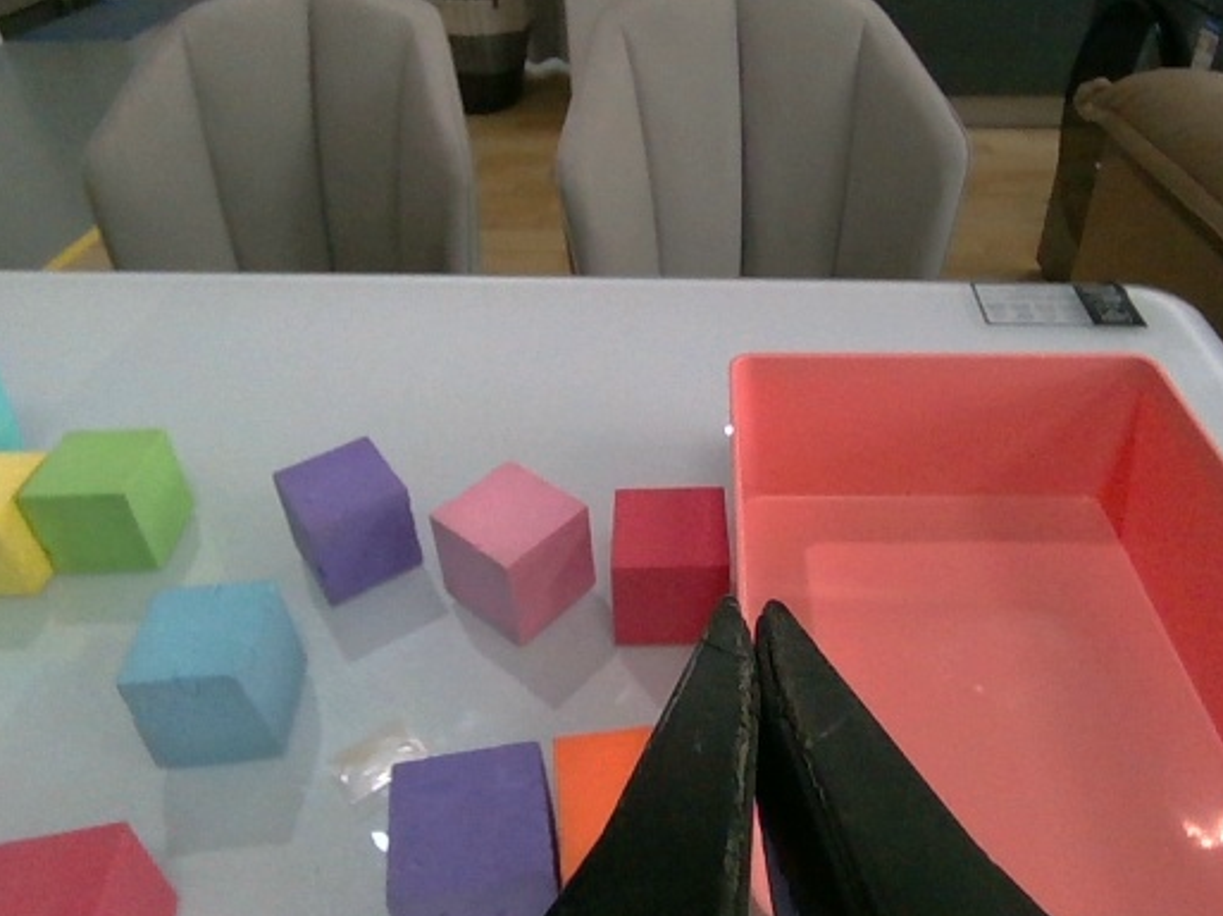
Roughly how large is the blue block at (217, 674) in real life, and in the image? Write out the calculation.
Real size ≈ 8.8 cm
Edges: (117, 683), (303, 667)
Apparent size = √((303 − 117)² + (683 − 667)²) = 187 px
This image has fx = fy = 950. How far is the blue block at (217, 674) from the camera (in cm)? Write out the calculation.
Distance from the camera = focal length × real size / apparent size = 950 × 8.8 / 187 = 44.7 cm
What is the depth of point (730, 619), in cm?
9.5
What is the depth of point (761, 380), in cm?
55.1
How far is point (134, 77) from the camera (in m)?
1.089
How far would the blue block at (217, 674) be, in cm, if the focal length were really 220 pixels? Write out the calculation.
Distance from the camera = focal length × real size / apparent size = 220 × 8.8 / 187 = 10.4 cm
